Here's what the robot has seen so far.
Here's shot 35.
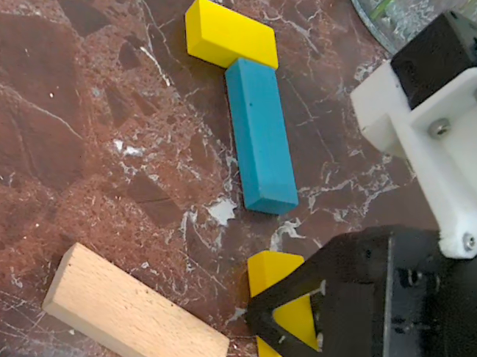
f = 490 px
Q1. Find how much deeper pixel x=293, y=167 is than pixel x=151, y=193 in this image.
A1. about 8.5 centimeters

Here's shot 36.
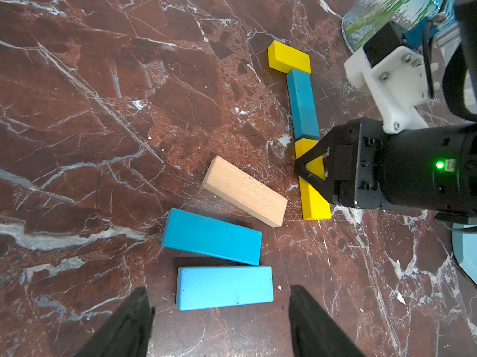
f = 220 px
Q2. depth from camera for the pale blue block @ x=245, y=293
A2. about 19.1 centimeters

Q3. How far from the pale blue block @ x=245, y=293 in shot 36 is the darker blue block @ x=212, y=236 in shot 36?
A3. about 5.5 centimeters

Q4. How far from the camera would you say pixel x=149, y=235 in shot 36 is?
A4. about 17.7 centimeters

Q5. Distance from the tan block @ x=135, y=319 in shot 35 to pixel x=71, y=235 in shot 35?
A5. about 5.0 centimeters

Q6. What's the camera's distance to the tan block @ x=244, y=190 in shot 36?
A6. about 21.5 centimeters

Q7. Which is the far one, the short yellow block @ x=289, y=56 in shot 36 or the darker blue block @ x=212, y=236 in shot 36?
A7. the short yellow block

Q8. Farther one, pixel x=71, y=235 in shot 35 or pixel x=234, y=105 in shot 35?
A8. pixel x=234, y=105 in shot 35

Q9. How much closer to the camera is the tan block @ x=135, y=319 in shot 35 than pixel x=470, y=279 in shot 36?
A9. 18.6 centimeters

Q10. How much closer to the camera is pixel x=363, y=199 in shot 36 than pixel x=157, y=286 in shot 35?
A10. 6.9 centimeters

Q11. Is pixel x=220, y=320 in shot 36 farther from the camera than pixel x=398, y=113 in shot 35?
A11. no

